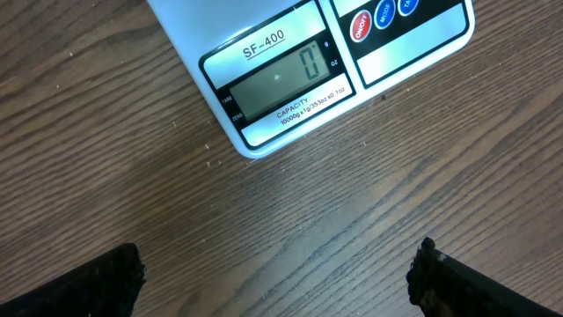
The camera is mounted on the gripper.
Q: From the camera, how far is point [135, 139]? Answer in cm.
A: 16.7 cm.
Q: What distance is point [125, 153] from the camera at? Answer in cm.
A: 16.8 cm.
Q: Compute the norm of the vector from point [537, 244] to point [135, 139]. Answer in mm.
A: 292 mm.
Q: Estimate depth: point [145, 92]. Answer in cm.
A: 16.2 cm.
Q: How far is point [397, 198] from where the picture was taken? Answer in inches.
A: 7.6 in.
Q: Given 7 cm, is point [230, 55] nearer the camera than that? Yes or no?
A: No.
